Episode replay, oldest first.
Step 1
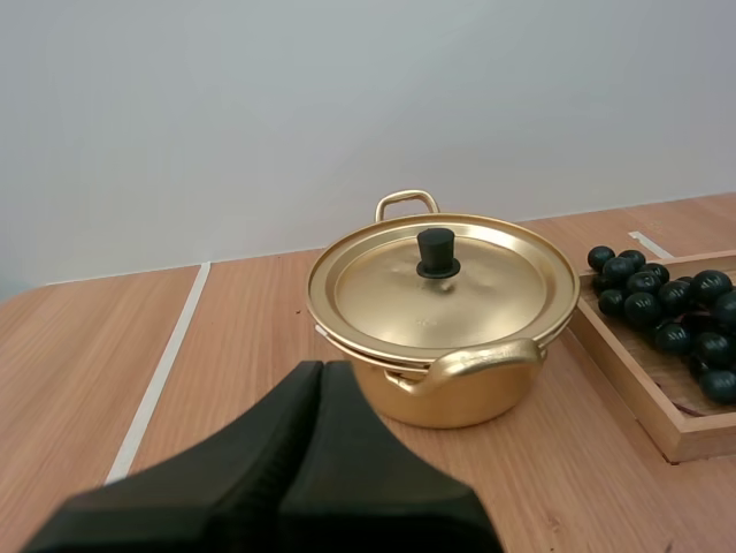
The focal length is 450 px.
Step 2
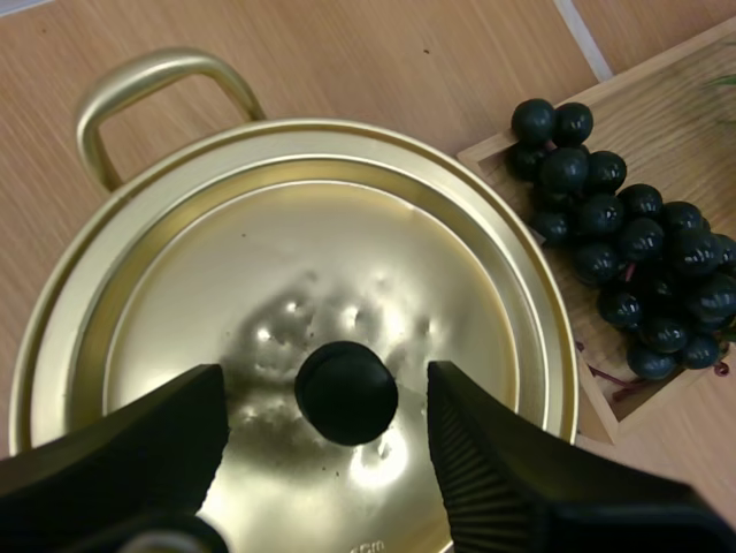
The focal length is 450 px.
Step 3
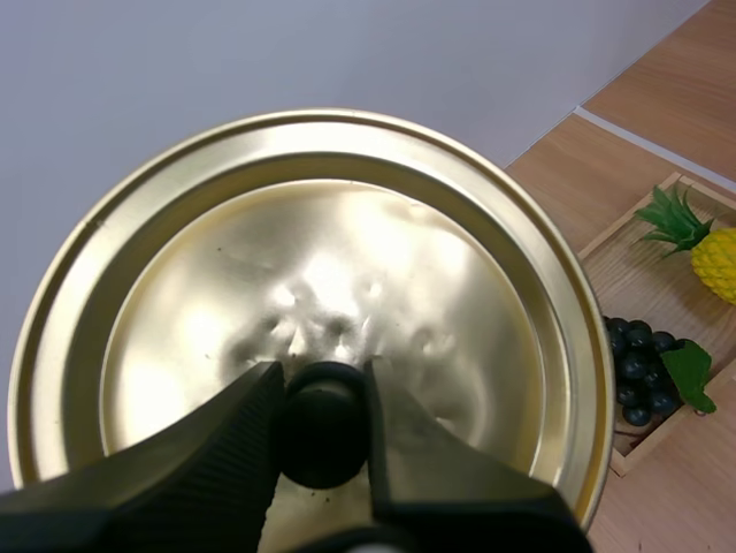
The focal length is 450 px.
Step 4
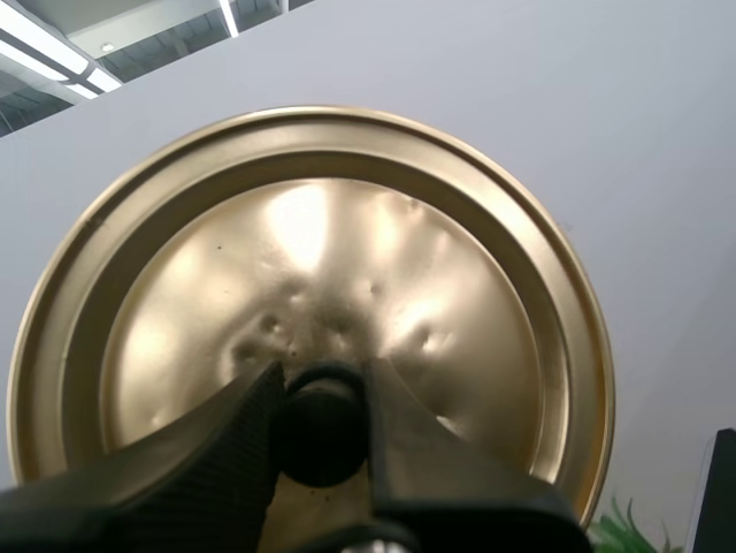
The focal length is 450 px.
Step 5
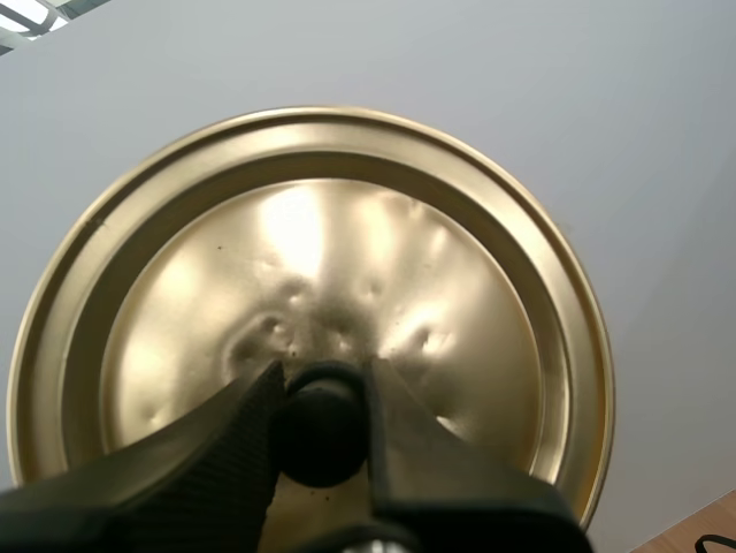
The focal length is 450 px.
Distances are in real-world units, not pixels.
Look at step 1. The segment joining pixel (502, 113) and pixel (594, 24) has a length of 11cm.
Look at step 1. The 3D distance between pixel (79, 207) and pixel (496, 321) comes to 43cm.
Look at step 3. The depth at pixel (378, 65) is 35cm.
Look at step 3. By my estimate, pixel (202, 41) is 26cm from the camera.
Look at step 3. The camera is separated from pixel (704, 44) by 55cm.
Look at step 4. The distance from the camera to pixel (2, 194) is 35cm.
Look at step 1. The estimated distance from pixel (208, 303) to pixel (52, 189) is 20cm.
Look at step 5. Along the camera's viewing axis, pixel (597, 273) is 45cm out.
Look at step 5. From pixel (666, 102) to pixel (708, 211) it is 13cm.
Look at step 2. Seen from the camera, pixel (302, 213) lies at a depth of 15cm.
